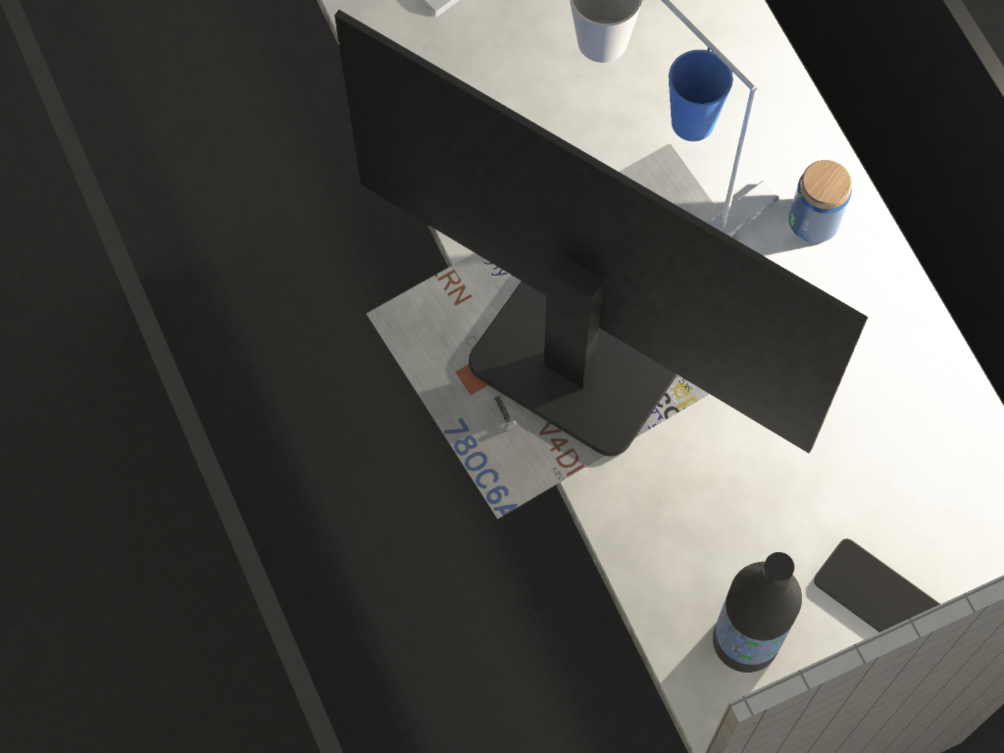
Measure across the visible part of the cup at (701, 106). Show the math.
True size ~ 10.3 cm
Opposite edges: (701, 49), (701, 139)
Size in the image = 139 - 49 = 90 px
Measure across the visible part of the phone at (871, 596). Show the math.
True size ~ 6.7 cm
Opposite edges: (858, 616), (891, 569)
Size in the image = sqrt((891 - 858)**2 + (616 - 569)**2) = 57 px
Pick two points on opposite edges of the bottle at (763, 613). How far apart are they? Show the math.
True size ~ 7.3 cm
Opposite edges: (726, 595), (790, 627)
Size in the image = sqrt((790 - 726)**2 + (627 - 595)**2) = 72 px
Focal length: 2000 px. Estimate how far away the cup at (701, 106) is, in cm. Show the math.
Depth = focal length * true size / size in the image = 2000 * 10.3 / 90 = 228.9 cm
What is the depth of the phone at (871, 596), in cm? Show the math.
Depth = focal length * true size / size in the image = 2000 * 6.7 / 57 = 235.1 cm
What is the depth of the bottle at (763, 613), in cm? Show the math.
Depth = focal length * true size / size in the image = 2000 * 7.3 / 72 = 202.8 cm
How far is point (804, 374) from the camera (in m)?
2.01
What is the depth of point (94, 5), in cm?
358.4
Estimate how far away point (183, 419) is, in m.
2.08
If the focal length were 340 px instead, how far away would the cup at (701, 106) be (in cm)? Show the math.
Depth = focal length * true size / size in the image = 340 * 10.3 / 90 = 38.9 cm
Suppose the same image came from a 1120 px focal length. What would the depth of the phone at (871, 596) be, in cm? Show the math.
Depth = focal length * true size / size in the image = 1120 * 6.7 / 57 = 131.6 cm
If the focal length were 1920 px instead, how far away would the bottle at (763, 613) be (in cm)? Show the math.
Depth = focal length * true size / size in the image = 1920 * 7.3 / 72 = 194.7 cm
